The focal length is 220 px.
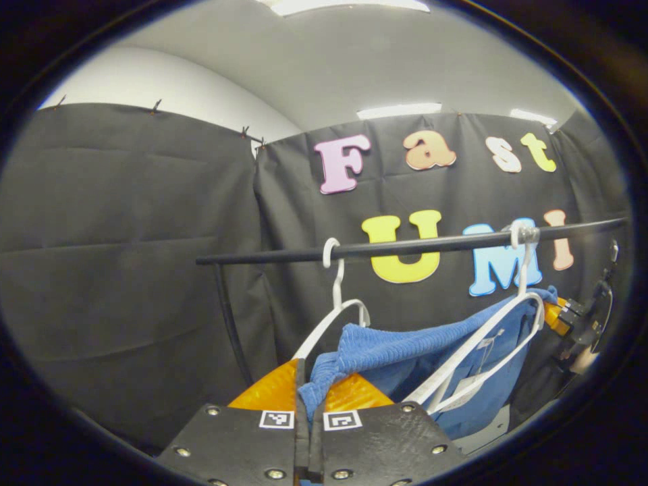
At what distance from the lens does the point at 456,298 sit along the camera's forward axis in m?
0.764

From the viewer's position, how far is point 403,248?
24.2 centimetres

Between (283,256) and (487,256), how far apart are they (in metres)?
0.886

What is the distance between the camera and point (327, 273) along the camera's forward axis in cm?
100.3

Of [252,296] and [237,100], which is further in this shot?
[237,100]

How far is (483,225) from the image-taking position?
2.495 feet

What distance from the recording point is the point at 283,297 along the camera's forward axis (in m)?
1.060

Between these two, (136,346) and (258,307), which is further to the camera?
(258,307)

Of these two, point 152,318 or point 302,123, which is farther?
point 302,123

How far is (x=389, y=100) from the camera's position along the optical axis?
2130 mm

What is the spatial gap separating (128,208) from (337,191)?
37.05 inches

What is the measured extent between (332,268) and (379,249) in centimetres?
75.9

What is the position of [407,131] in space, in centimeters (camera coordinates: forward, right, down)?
(95.3, 46.2, -67.8)

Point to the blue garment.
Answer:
(406, 352)

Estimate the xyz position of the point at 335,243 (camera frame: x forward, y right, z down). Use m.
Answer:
(0.271, 0.014, 0.000)

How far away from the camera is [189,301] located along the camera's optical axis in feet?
2.276

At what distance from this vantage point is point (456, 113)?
2.752 feet

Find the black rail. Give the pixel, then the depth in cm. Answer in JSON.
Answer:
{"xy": [412, 247], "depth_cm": 23.8}

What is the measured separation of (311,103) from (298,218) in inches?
87.22
